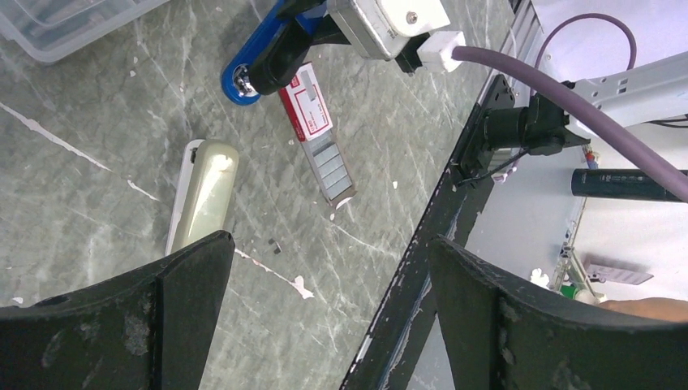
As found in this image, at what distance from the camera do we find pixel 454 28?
1.690 feet

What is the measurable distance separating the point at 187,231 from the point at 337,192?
0.567 feet

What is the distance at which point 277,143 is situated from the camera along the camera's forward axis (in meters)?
0.34

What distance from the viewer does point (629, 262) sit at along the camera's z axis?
174.3 cm

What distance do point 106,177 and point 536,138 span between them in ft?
1.65

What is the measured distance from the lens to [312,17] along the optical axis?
11.46 inches

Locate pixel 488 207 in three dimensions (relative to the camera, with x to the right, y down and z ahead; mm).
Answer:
(249, 18, 600)

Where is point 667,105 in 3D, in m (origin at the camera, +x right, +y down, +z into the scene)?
(0.327, -0.093, 0.349)

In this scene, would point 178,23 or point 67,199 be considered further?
point 178,23

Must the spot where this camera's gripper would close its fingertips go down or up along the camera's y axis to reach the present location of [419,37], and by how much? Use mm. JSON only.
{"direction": "up", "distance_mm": 104}

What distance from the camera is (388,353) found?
0.46m

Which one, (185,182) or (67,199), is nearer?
(67,199)

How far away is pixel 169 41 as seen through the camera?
0.906ft

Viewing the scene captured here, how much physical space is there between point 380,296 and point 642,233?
1672 millimetres

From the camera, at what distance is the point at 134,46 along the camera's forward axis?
262mm

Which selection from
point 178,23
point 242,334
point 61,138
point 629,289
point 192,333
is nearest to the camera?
point 192,333

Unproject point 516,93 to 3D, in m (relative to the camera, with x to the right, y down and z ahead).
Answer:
(0.317, -0.189, 0.637)

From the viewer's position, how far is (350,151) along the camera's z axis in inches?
15.81

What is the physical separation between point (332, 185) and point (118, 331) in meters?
0.31

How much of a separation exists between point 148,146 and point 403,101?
304 millimetres

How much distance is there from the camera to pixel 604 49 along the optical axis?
0.67 metres

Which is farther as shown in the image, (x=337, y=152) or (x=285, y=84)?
(x=337, y=152)

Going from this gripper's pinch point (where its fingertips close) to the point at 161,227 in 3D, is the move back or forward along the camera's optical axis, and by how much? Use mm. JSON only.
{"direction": "forward", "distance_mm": 133}

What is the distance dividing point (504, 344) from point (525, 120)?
0.51 m

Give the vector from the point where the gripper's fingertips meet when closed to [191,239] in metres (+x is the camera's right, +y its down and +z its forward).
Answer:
(-0.105, 0.013, 0.107)

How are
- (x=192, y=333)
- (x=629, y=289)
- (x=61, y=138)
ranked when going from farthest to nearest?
(x=629, y=289)
(x=61, y=138)
(x=192, y=333)

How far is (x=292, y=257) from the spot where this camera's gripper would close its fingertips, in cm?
22.3
